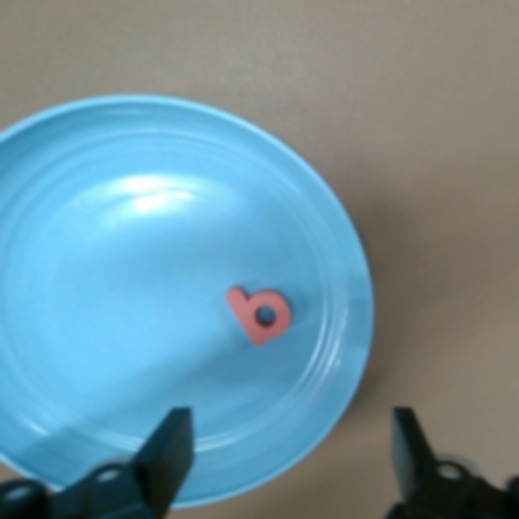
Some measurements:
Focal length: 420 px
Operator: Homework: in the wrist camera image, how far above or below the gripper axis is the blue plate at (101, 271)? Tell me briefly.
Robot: 55 mm up in the tool frame.
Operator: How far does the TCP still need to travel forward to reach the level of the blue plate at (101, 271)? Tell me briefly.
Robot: 42 mm or so.
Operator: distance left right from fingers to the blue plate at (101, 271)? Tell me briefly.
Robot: Approximately 95 mm to the left.
